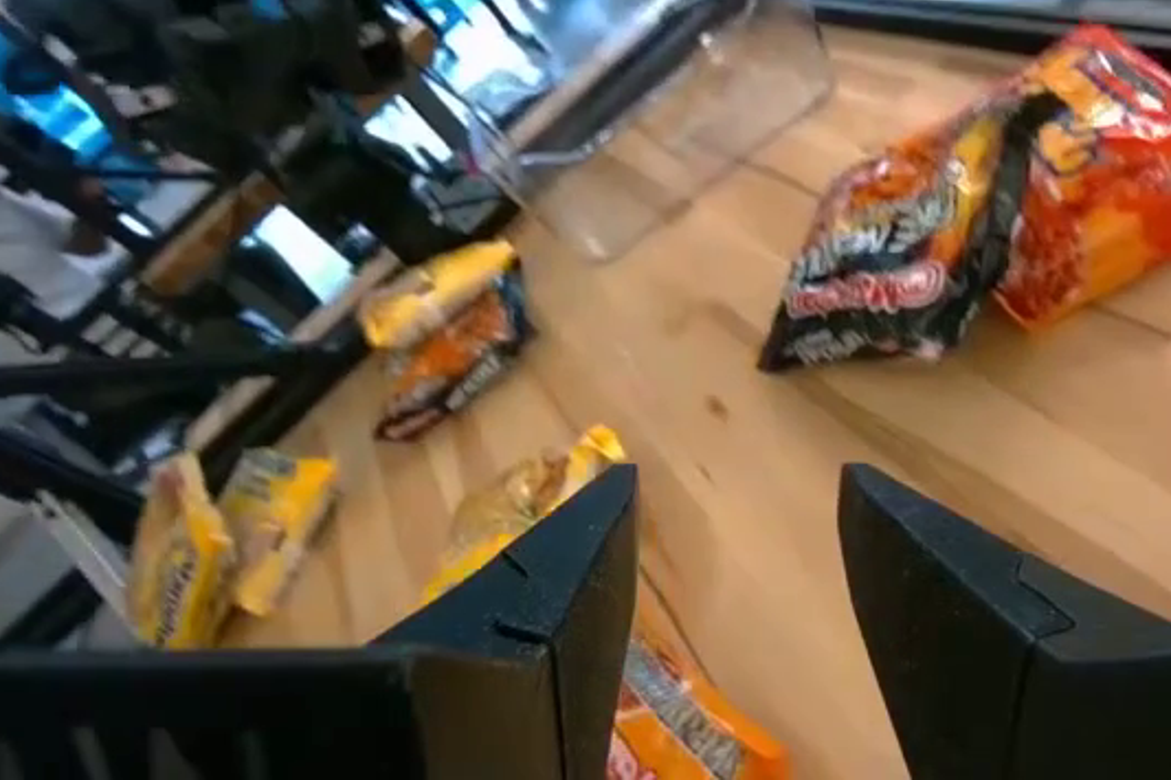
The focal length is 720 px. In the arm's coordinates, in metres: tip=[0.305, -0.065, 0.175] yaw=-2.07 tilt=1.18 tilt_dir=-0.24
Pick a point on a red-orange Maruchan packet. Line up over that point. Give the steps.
Red-orange Maruchan packet: pixel (1154, 172)
Going straight down, the gripper lands at: (1023, 777)
Gap right in the picture ≈ 0.120 m
Gap up in the picture ≈ 0.193 m
Picture right, in the arm's axes = (cos(yaw), sin(yaw)) = (cos(-2.07), sin(-2.07)) = (-0.479, -0.878)
Picture up, in the arm's axes = (-sin(yaw), cos(yaw)) = (0.878, -0.479)
Move = gap right × picture right + gap up × picture up = 0.120 × (-0.479, -0.878) + 0.193 × (0.878, -0.479) = (0.112, -0.198) m
Target = tip + move = (0.305, -0.065) + (0.112, -0.198) = (0.417, -0.263) m
Distance to move = √(0.112² + (-0.198)²) = 0.227 m
Already lined up (within 0.02 m)? 0.227 ≥ 0.02, so no
